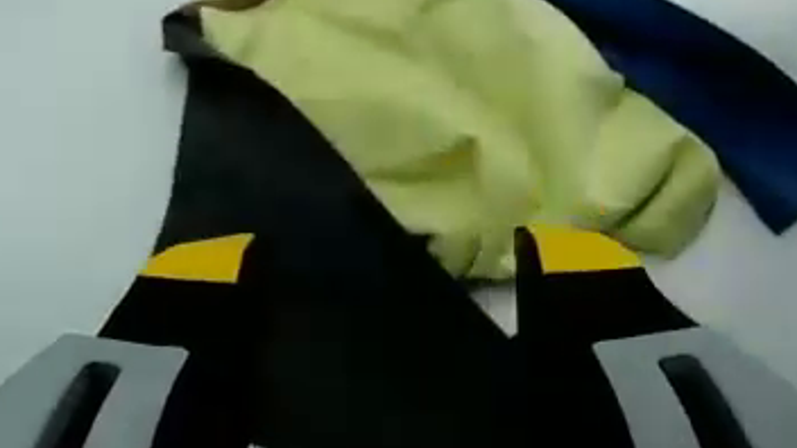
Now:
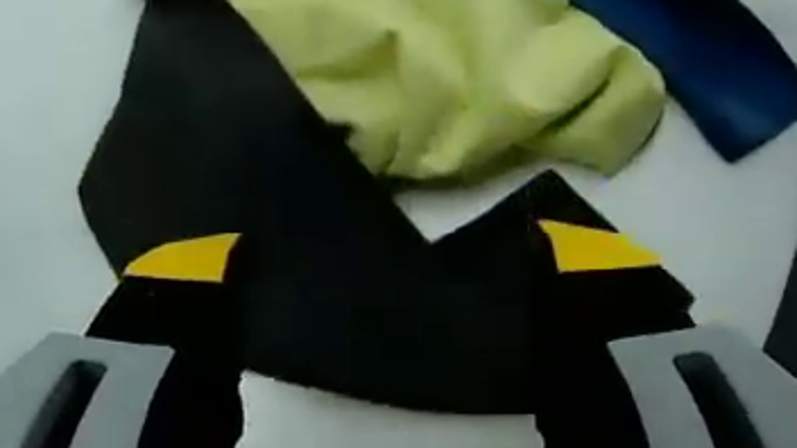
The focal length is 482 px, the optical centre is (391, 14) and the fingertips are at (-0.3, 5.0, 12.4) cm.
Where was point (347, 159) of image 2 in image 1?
[427, 262]
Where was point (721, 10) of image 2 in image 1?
[764, 80]
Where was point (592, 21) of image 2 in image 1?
[645, 102]
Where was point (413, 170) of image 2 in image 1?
[492, 271]
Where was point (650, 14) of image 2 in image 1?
[696, 88]
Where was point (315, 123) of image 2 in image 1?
[395, 230]
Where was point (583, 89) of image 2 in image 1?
[649, 182]
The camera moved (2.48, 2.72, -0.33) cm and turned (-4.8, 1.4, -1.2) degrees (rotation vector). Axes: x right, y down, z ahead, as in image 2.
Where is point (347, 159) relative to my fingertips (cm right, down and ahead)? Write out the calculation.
Same point in image 1: (427, 262)
Lens distortion: too large to triangulate
Depth by eye ≈ 17.7 cm
Right of the camera ≈ -1.7 cm
Down from the camera ≈ 5.5 cm
From the fingertips = (right, down, depth) - fingertips = (-1.7, 5.5, 17.7) - (-0.3, 5.0, 12.4) = (-1.4, 0.5, 5.3) cm
Between the fingers? no
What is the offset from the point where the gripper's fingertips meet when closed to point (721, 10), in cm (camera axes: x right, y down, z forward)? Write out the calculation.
Same point in image 1: (764, 80)
Lens distortion: too large to triangulate
Depth by eye ≈ 22.6 cm
Right of the camera ≈ 18.6 cm
Down from the camera ≈ -0.3 cm
From the fingertips = (right, down, depth) - fingertips = (18.6, -0.3, 22.6) - (-0.3, 5.0, 12.4) = (18.9, -5.3, 10.2) cm
Between the fingers? no
